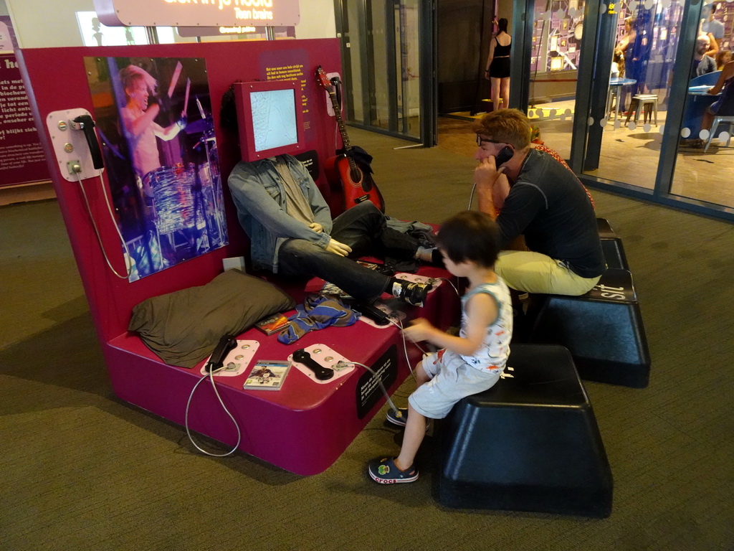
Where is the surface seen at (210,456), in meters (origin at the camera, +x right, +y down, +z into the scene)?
(-0.56, 0.64, 1.90)

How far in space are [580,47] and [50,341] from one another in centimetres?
463

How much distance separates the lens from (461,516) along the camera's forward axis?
1625 millimetres

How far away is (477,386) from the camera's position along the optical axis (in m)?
1.58

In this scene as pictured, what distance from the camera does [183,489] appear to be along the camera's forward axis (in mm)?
1761

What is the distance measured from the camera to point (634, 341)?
6.98 feet

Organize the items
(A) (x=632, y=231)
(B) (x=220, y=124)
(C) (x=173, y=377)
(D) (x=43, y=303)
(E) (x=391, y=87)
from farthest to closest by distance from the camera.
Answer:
(E) (x=391, y=87), (A) (x=632, y=231), (D) (x=43, y=303), (B) (x=220, y=124), (C) (x=173, y=377)

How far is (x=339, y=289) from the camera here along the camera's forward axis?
2.49m

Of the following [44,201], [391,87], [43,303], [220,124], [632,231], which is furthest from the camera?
[391,87]

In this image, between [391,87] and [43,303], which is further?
[391,87]

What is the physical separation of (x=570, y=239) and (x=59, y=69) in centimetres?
199

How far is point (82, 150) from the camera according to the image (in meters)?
1.89

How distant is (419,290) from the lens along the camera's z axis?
2.26 m

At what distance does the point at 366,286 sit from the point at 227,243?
788 mm

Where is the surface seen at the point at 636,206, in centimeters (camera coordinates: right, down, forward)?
(218, -56, 433)

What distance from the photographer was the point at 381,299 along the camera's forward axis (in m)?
2.42

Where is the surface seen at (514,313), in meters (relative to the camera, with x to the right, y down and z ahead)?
(0.73, 0.19, 2.67)

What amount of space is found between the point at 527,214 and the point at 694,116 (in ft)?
9.12

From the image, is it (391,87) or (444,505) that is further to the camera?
(391,87)

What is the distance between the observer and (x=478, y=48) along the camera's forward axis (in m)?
8.56

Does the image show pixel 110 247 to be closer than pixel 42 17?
Yes

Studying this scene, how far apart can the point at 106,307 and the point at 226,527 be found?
995 millimetres

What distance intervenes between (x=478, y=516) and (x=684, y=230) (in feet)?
9.94
